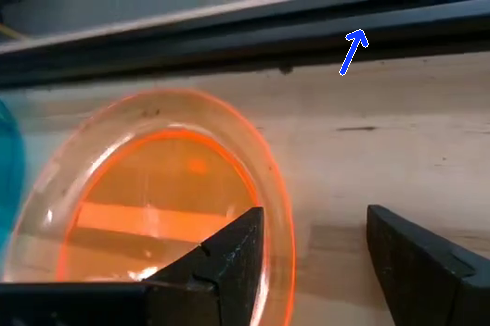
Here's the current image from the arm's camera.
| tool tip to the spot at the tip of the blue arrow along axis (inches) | 1 |
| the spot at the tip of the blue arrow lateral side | right |
